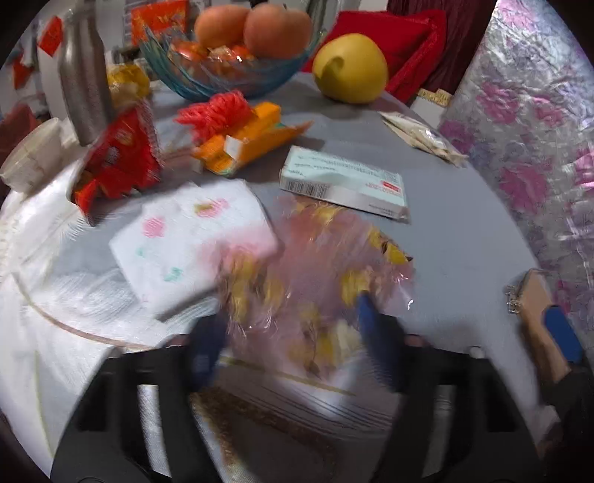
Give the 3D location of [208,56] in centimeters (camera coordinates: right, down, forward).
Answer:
(-11.4, -22.9, 20.6)

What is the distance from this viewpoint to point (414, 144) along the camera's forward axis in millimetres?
279

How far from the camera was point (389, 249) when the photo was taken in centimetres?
12.6

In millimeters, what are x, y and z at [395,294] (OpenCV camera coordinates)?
(67, 39, 143)

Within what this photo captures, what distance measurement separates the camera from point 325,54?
27.0cm

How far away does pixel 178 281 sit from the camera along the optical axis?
0.395ft

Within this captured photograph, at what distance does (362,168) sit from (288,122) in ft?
0.428

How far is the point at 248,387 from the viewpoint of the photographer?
0.097 metres

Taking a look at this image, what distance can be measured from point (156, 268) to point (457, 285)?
0.224 metres

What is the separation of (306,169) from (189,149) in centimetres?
12.4

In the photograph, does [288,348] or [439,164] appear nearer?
[288,348]

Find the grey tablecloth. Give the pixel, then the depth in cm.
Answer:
(464, 253), 17.7 cm

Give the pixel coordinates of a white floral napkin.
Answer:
[186,238]

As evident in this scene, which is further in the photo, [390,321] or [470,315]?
[470,315]

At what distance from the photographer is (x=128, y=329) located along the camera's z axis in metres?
0.100

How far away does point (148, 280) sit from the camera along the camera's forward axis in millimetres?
117

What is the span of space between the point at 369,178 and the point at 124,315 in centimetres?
20.2

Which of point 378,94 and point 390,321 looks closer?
point 390,321

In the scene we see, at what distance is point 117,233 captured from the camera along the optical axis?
0.436 feet
